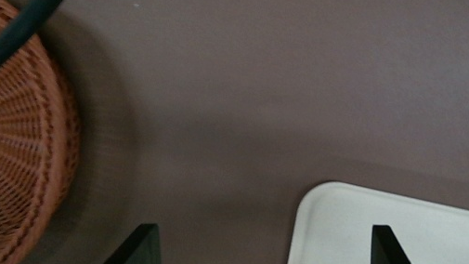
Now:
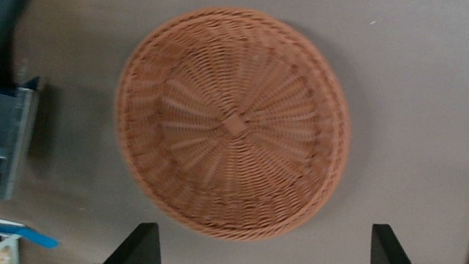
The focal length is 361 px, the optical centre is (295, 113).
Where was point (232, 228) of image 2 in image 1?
out of view
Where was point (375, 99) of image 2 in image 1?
[139, 106]
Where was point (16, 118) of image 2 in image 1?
out of view
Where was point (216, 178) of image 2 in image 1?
out of view
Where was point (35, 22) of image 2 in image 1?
out of view
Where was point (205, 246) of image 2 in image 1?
out of view
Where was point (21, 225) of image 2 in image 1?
out of view
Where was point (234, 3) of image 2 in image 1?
out of view
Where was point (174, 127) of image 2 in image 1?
out of view
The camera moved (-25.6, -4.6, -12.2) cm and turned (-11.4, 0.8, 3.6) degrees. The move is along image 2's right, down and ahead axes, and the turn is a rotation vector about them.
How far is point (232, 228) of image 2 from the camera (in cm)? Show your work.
Same point in image 1: out of view, so can't triangulate
Depth by eye ≈ 47.3 cm
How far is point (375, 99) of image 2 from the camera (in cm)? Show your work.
Same point in image 1: (139, 106)
Lens distortion: small
Corrected for the turn = (139, 106) rotated by (11.4, -0.8, -3.6) degrees = (127, 43)
Parallax in x = 127 − 375 = -248 px
Pixels from centre = 127 − 295 = -168 px
Depth = (focal length × move right − pixels from centre × move ahead) / parallax = (361 × (-25.6) − (-168) × (-12.2)) / (-248) = (-9241.6 − 2049.6) / (-248) = -11291.2 / (-248) = 45.5 cm
